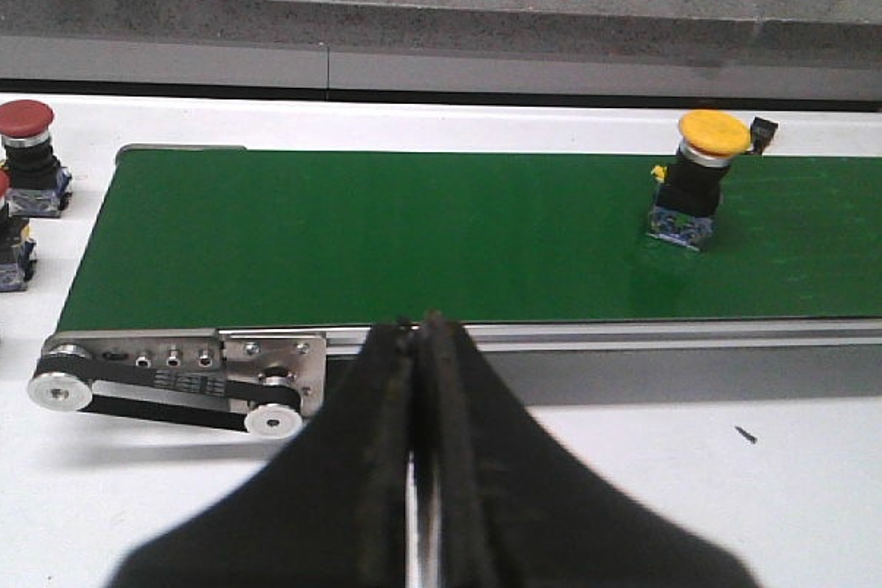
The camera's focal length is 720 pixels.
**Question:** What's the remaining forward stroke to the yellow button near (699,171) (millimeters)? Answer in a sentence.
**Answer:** The fingertips would draw even with the yellow button near (699,171) after a forward move of 290mm.

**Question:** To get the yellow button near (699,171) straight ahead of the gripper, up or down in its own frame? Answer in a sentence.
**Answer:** For pointing at the yellow button near (699,171), the required vertical shift in the gripper's own frame is down.

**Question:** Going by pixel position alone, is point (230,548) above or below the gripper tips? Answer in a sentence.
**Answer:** Point (230,548) appears below the gripper tips in the image.

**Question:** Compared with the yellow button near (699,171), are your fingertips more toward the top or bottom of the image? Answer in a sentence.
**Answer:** The fingertips are closer to the bottom edge than the yellow button near (699,171).

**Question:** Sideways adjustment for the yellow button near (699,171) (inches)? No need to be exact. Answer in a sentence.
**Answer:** Measured left/right from the fingertips, the yellow button near (699,171) sits 6in to the right.

